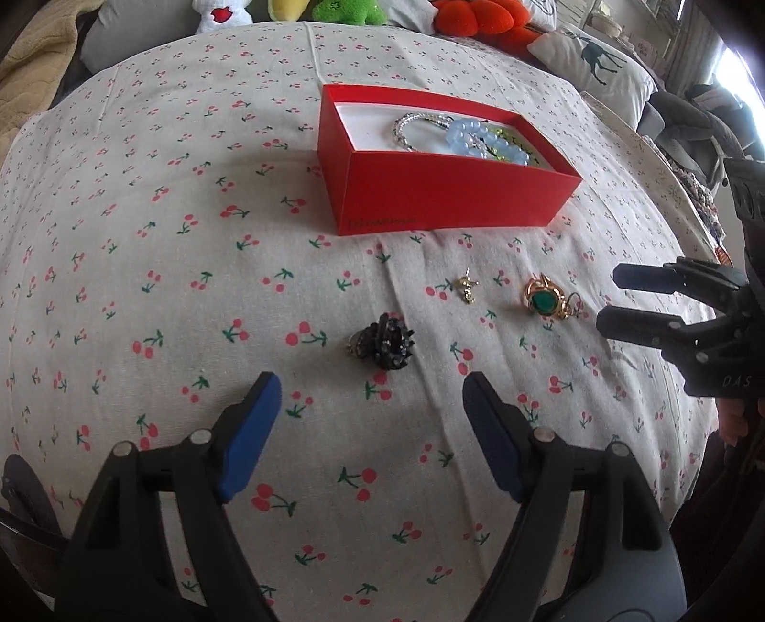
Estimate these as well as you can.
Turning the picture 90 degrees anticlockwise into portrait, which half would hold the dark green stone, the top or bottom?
Top

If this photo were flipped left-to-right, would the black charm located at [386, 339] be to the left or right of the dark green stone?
Right

